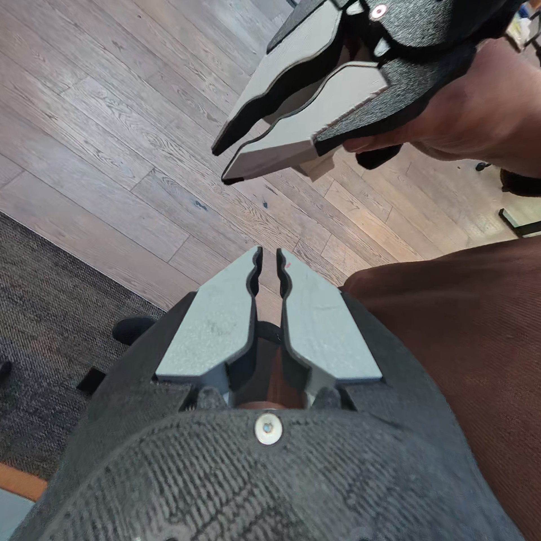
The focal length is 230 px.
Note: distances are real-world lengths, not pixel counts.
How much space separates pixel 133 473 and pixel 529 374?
173 mm

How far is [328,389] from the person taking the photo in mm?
61

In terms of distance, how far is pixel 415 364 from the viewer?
0.220 ft

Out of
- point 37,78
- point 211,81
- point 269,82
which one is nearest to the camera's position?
point 269,82

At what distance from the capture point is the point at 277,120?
0.13 meters

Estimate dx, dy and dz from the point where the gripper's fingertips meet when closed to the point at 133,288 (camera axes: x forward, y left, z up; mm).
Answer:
(756, 549, -89)

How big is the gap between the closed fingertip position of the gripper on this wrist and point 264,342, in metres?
0.32

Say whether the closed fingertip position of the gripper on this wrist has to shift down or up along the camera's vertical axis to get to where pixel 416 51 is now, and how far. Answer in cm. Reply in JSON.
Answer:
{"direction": "up", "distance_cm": 8.4}

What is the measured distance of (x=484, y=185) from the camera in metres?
2.05

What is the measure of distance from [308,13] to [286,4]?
219.8cm

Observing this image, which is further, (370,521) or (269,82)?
(269,82)

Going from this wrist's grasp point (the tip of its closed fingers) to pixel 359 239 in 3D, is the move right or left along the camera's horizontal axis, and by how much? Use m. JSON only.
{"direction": "right", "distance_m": 0.547}

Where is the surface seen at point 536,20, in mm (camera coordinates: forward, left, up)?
(1069, -1253, 1177)

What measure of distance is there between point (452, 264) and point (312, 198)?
1197 mm

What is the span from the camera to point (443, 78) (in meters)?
0.10

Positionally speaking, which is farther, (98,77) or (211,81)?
(211,81)

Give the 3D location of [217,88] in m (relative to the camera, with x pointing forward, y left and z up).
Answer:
(1.222, 0.287, 0.982)

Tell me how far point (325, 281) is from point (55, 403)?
1.10 m

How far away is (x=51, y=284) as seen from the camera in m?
0.82

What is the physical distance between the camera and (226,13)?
1.34 metres

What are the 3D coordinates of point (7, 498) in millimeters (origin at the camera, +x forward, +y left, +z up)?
(241, 279, -242)

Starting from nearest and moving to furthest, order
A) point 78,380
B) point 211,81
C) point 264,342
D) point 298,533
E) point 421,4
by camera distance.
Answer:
point 298,533 < point 421,4 < point 264,342 < point 78,380 < point 211,81

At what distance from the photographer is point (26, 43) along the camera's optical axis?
0.93 m

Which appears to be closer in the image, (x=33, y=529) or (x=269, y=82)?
(x=33, y=529)

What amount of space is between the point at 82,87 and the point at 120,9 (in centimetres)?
50.8

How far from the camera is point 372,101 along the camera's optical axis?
0.11 metres

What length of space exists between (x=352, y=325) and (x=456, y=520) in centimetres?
4.7
